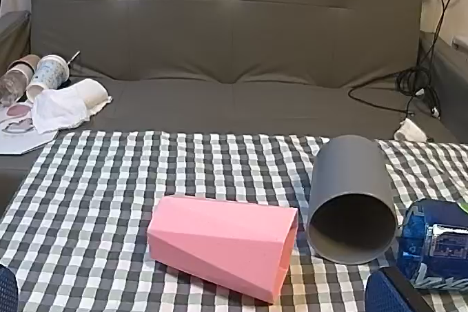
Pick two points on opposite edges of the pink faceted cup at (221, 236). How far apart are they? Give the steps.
Actual size ≈ 5.7 cm
Opposite edges: (211, 282), (229, 201)
Apparent size = sqrt((229 - 211)^2 + (282 - 201)^2) = 83 px
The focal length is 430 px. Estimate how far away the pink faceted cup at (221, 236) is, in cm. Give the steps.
Depth = focal length * actual size / apparent size = 430 * 5.7 / 83 = 29.5 cm
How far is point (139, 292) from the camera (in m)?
0.292
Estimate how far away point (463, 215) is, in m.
0.266
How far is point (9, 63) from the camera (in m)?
1.082
